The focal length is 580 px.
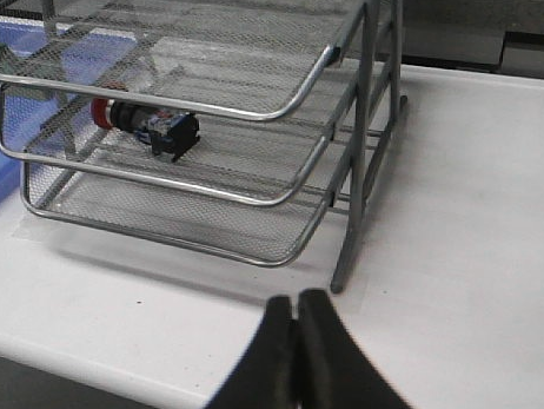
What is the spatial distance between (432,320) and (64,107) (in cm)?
33.6

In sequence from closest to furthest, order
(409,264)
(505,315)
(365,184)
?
(505,315) → (409,264) → (365,184)

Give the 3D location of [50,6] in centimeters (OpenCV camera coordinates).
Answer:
(-17.7, -15.8, 46.6)

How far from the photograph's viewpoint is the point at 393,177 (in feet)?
1.77

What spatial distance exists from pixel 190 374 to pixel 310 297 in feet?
1.03

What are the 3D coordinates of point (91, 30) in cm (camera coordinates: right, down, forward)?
(-13.9, -13.5, 45.0)

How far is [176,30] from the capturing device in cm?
44.4

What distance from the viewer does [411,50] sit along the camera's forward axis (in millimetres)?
688

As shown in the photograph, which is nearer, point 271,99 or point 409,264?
point 271,99

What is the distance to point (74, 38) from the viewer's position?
44.1 cm

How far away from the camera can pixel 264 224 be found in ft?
1.62

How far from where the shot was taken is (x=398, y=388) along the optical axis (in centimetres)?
38.3

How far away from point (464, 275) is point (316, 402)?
1.294 feet

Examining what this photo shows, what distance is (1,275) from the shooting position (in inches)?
19.11

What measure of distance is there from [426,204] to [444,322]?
0.12 m

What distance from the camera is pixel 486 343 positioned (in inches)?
15.83

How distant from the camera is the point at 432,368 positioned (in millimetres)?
391

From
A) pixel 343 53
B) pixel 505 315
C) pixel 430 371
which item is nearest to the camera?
pixel 343 53

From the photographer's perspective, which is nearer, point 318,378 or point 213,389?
point 318,378

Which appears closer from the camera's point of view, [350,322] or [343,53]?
[343,53]

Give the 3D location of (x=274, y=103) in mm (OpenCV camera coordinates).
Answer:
(2, -61, 348)

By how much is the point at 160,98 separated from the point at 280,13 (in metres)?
0.14

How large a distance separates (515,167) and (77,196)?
407 mm
